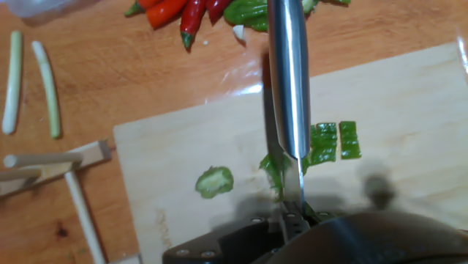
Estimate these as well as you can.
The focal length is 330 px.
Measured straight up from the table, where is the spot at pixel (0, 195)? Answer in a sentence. Its height is 1.6 cm.
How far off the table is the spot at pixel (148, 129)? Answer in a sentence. Its height is 1.7 cm.
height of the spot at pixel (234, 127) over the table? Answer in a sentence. It's 1.7 cm up.
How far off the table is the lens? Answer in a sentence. The camera is at 32.8 cm.
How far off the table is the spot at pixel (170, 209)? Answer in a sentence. Its height is 1.7 cm.
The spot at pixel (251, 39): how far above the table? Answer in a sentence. Its height is 0.0 cm.
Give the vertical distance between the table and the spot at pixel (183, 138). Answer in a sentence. Its height is 1.7 cm.
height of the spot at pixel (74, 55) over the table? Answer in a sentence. Its height is 0.0 cm.
